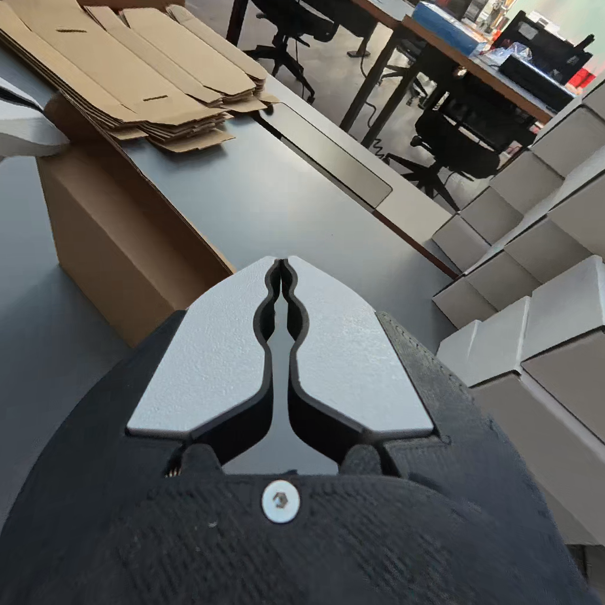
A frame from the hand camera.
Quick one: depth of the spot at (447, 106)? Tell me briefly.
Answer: Depth: 197.5 centimetres.
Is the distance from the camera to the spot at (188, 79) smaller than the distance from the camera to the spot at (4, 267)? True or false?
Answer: false
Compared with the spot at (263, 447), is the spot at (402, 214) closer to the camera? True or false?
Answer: false
